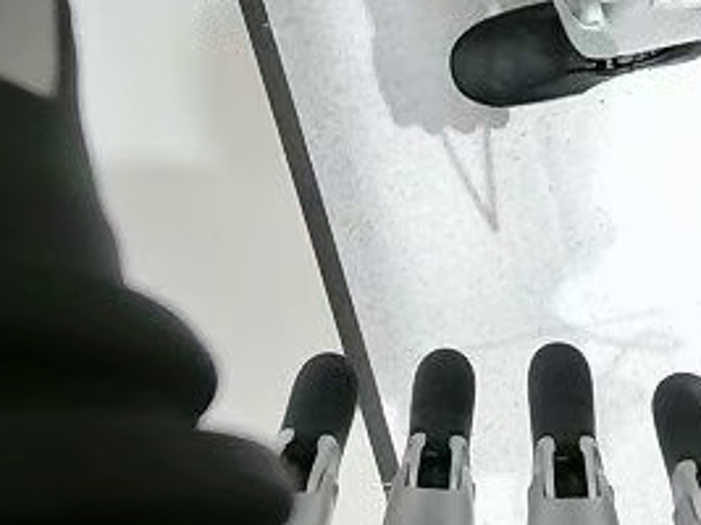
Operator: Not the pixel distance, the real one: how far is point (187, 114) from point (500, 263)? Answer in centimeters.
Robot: It's about 23.8 centimeters.
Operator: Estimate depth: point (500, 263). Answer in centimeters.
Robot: Around 55.7 centimeters.
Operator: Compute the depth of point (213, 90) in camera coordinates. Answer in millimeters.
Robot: About 447 millimeters from the camera.
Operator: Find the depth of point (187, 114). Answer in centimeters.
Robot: Point (187, 114) sits about 42.2 centimeters away.
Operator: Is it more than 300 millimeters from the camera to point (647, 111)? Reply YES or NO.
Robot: YES
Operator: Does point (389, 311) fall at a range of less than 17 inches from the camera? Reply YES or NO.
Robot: NO
